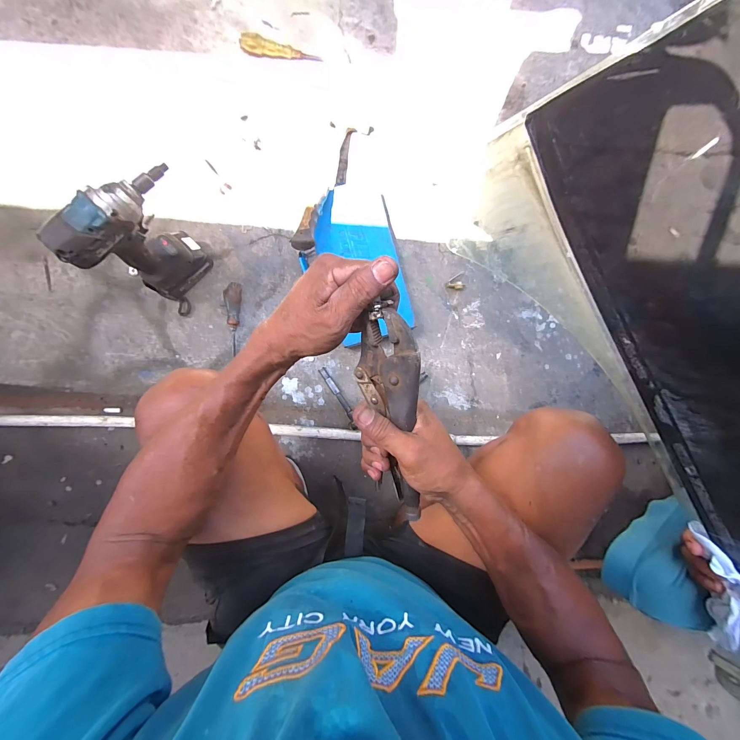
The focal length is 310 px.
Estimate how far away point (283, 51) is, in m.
0.64
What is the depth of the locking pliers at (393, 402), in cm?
30.2
